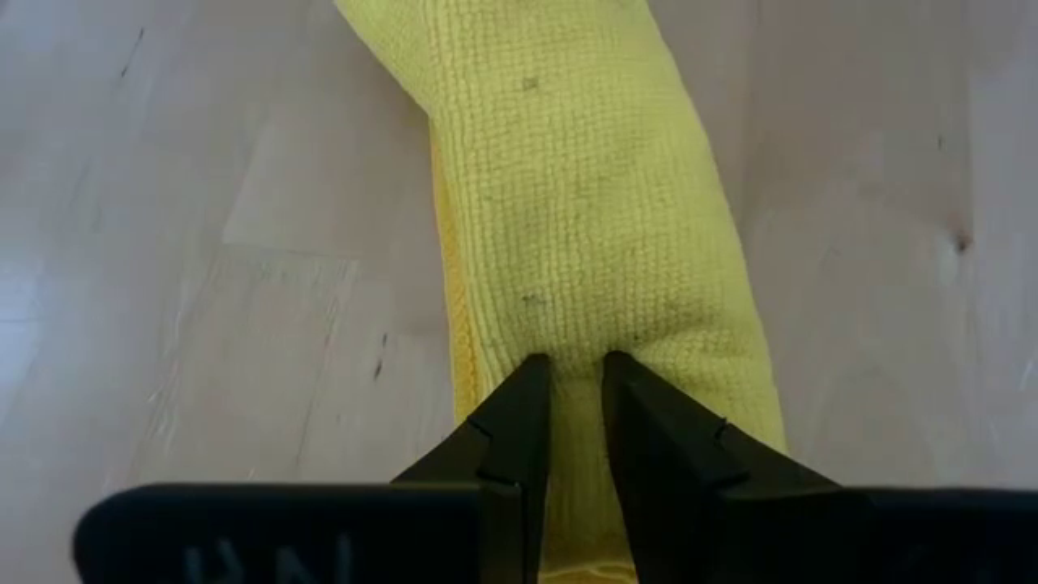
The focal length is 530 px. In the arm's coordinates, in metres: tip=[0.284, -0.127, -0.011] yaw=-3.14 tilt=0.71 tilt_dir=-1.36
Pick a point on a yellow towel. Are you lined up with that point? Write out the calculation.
Yellow towel: pixel (592, 253)
Where the gripper would land if it went straight down: (571, 388)
Offset right in the picture: about 0.006 m
Offset up in the picture: about 0.021 m
Picture right, in the arm's axes = (cos(yaw), sin(yaw)) = (cos(-3.14), sin(-3.14)) = (-1.000, -0.002)
Picture up, in the arm's axes = (-sin(yaw), cos(yaw)) = (0.002, -1.000)
Move = offset right * picture right + offset up * picture up = 0.006 * (-1.000, -0.002) + 0.021 * (0.002, -1.000) = (-0.006, -0.021) m
Goal = tip + move = (0.284, -0.127) + (-0.006, -0.021) = (0.278, -0.148) m
Distance to move = sqrt((-0.006)^2 + (-0.021)^2) = 0.022 m
Lined up (within 0.02 m)? 0.022 >= 0.02, so no
